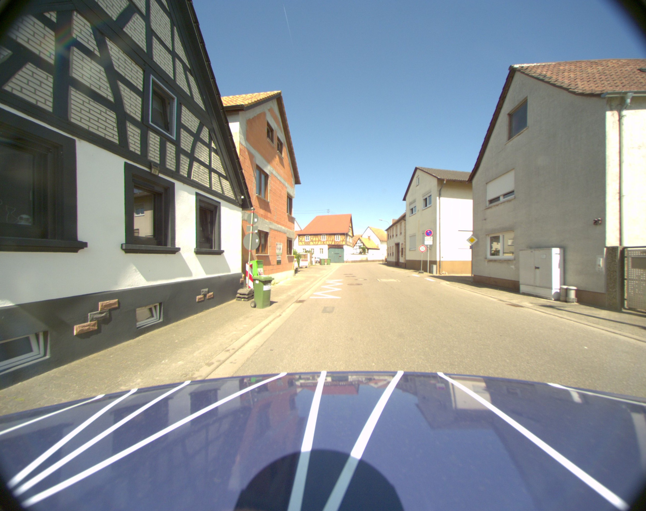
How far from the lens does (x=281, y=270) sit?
13.8m

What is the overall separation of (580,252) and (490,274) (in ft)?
15.5

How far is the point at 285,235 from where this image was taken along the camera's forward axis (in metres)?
14.5

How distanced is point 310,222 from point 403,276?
38.1 meters

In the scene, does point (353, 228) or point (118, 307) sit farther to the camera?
point (353, 228)

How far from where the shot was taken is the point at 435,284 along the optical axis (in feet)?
42.5

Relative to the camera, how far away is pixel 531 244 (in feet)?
29.2

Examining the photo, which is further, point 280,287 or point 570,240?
point 280,287

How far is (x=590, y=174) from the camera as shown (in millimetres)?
6680

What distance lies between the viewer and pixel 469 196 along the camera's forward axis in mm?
19240

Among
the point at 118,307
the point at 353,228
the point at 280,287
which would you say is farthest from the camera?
the point at 353,228

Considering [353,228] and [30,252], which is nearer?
[30,252]

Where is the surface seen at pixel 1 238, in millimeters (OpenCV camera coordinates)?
(-3810, -232, 2682)

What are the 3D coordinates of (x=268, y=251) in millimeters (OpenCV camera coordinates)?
(-2894, -325, 11783)

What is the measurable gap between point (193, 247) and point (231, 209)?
2211 millimetres

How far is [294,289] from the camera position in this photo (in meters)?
11.0

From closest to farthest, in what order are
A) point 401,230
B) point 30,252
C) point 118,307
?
point 30,252
point 118,307
point 401,230

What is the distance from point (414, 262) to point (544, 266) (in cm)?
1596

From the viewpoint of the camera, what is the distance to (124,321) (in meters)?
3.89

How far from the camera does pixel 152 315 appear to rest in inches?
178

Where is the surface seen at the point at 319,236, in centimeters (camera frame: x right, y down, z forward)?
(-102, -462, 4985)

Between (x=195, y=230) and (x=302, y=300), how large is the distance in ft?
14.5

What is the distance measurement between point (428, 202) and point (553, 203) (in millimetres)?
13071
